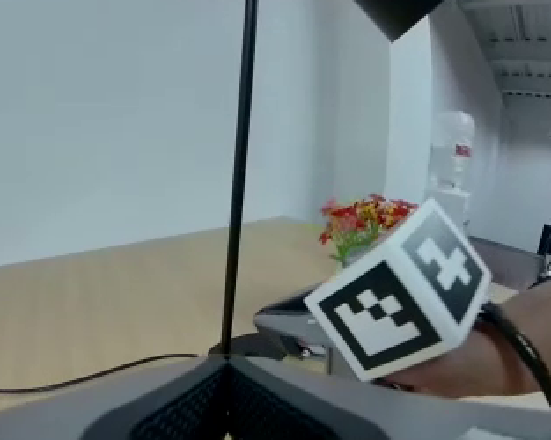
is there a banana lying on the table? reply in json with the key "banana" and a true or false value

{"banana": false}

For this image, determine the depth of the spot at pixel (175, 129). A rough figure will do. Write numbers in words.

six hundred sixty-two millimetres

Depth to the pole located at (240, 146), please. A rough figure will do. Write numbers in words.

two hundred twenty millimetres

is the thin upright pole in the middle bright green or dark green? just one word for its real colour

black

Check whether the distance from the camera to the spot at pixel (289, 101) is below 1200 millimetres. Write 1 for yes and 0 for no.

1

Tell me how far into the scene the spot at pixel (227, 78) sits, measured from the camera. A rough figure will do. Write numbers in words.

seven hundred thirty-five millimetres

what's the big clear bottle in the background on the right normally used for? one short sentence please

it's normally used to hold drinking water for a dispenser.

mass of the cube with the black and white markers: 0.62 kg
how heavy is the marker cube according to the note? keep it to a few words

0.62 kg

